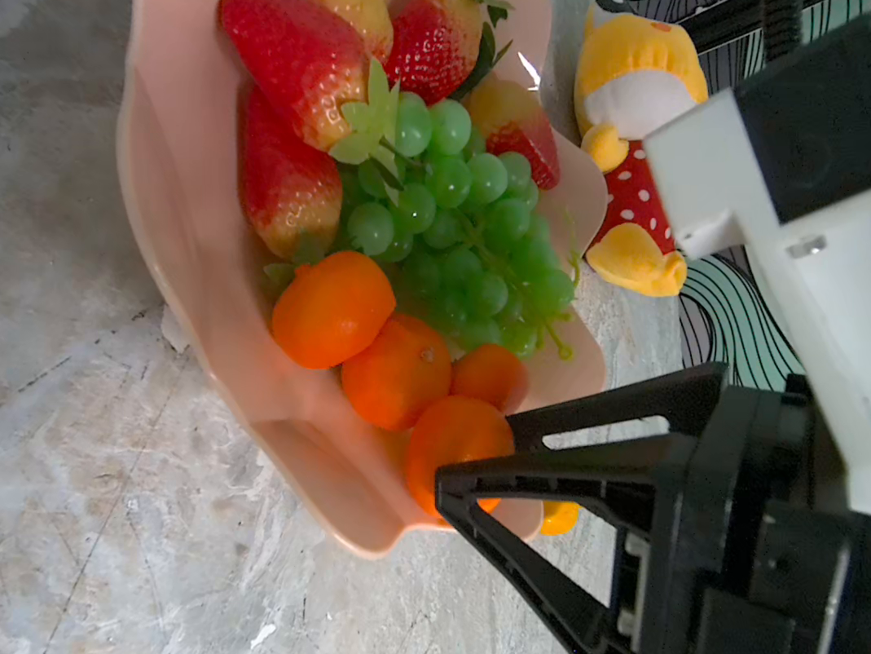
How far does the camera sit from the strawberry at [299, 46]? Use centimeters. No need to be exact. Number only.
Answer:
16
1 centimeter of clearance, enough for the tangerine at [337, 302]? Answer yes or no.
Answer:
No
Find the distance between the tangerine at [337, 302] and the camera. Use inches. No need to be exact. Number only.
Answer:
7
